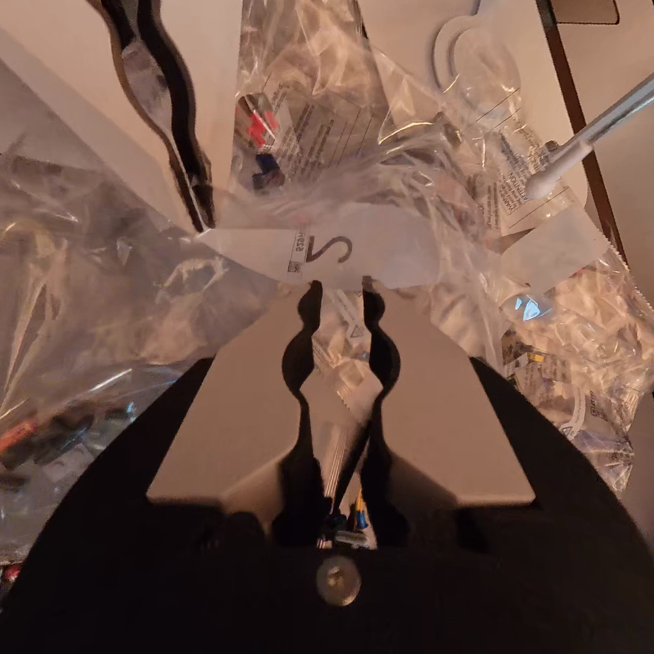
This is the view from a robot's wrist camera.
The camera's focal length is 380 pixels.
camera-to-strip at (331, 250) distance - 14 centimetres
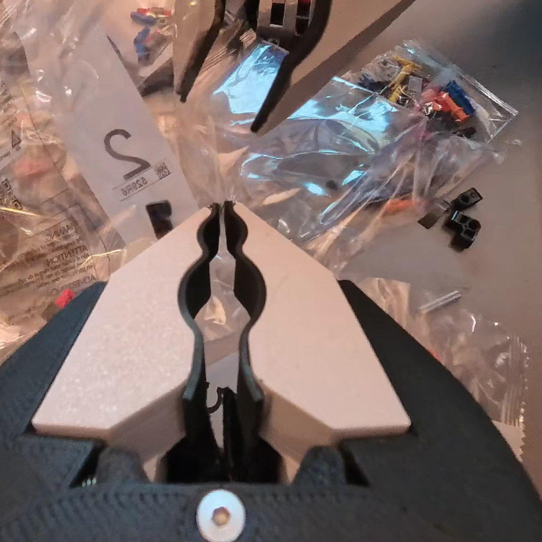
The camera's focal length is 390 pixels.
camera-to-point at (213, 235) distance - 12 centimetres
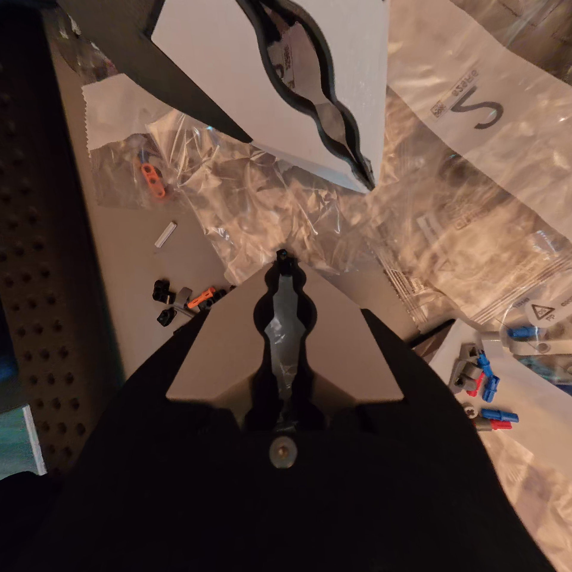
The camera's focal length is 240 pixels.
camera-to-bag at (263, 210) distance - 16 centimetres
